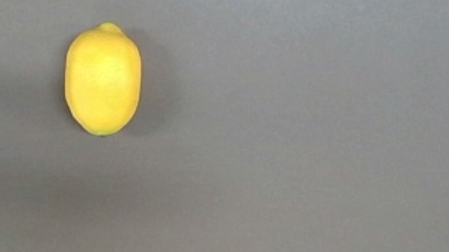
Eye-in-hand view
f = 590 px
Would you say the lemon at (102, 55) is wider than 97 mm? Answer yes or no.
No
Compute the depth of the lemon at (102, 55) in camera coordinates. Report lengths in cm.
46.0 cm
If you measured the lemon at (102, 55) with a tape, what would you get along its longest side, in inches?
3.6 in
